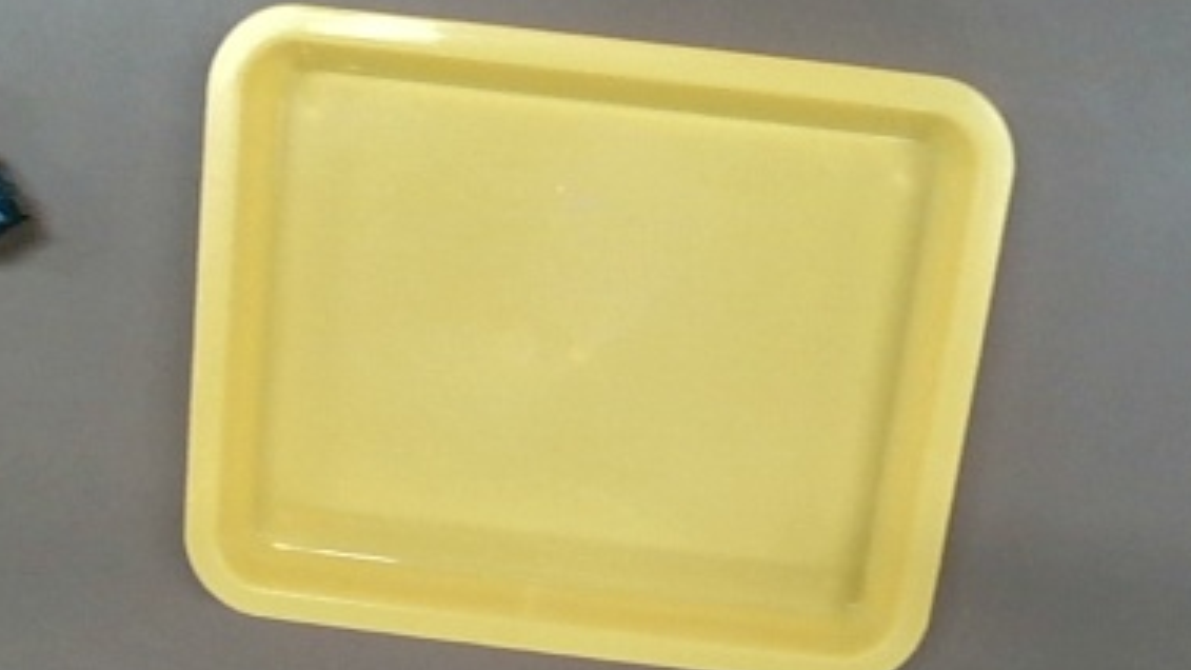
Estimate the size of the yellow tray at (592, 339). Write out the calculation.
Actual size ≈ 33.9 cm
Edges: (197, 302), (973, 392)
Size in the image = √((973 - 197)² + (392 - 302)²) = 781 px
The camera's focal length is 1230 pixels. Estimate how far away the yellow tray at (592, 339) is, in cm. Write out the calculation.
Distance = focal length × actual size / size in the image = 1230 × 33.9 / 781 = 53.4 cm
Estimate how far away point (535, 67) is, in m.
0.51
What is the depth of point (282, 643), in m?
0.59
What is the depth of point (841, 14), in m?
0.52
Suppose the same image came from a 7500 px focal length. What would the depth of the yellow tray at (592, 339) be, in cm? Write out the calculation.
Distance = focal length × actual size / size in the image = 7500 × 33.9 / 781 = 325.5 cm
